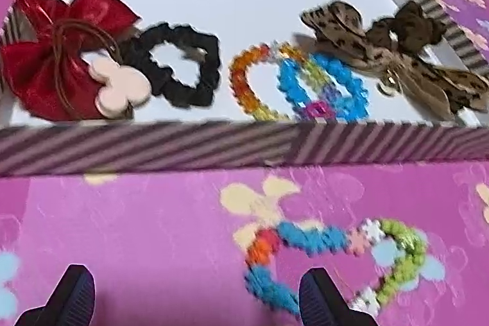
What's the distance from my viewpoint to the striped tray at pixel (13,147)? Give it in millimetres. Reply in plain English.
In this image, the depth of the striped tray at pixel (13,147) is roughly 162mm.
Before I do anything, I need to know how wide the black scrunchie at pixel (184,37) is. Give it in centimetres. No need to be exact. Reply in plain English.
From the image, the width of the black scrunchie at pixel (184,37) is estimated at 5cm.
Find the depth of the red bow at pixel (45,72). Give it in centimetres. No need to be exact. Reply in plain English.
The red bow at pixel (45,72) sits 20cm from the camera.
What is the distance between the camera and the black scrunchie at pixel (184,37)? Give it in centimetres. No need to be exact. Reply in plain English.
Looking through the camera, the black scrunchie at pixel (184,37) is about 23cm away.
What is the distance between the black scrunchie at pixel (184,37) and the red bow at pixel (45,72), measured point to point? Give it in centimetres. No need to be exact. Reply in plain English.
The direct distance between the black scrunchie at pixel (184,37) and the red bow at pixel (45,72) works out to 9cm.
